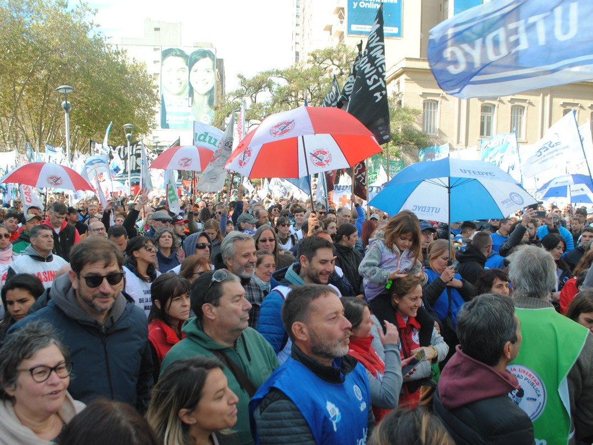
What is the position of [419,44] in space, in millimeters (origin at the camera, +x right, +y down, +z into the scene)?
(12049, -17416, 53551)

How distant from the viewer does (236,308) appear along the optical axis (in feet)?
9.62

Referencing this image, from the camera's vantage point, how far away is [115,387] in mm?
2950

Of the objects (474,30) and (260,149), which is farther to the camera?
(260,149)

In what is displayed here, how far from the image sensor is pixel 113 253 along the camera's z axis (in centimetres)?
308

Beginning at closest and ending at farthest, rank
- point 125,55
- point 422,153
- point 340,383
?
1. point 340,383
2. point 422,153
3. point 125,55

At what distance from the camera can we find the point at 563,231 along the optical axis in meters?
9.47

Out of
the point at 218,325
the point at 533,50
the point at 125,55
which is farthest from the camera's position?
the point at 125,55

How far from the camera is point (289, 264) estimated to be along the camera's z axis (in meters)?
5.94

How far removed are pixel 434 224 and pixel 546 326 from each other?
34.4 ft

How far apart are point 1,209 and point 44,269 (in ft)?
20.2

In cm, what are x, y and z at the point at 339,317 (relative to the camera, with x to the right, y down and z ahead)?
(20, 44, 253)

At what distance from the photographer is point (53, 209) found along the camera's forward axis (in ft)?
28.2

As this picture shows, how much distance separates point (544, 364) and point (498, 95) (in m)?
1.91

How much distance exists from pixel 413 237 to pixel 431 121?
4091 cm

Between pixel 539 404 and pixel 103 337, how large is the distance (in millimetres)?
2332

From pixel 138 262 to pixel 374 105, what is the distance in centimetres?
374

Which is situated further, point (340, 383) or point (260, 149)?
point (260, 149)

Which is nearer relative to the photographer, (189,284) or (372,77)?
(189,284)

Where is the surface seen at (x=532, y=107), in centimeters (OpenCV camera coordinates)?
(1966, -953, 4522)

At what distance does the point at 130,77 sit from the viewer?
41953 mm

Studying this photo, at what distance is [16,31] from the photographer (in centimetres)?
3021

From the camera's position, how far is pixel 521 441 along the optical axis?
2262 mm
